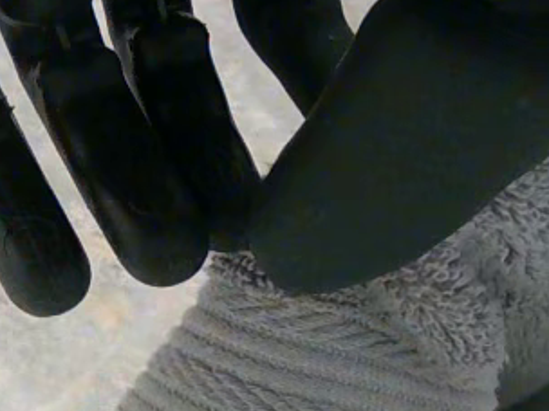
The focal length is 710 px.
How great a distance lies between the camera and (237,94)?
0.653m

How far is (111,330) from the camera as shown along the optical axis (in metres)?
0.622

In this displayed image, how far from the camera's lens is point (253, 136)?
0.654 metres

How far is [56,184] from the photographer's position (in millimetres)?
621

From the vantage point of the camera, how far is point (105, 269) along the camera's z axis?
0.623m
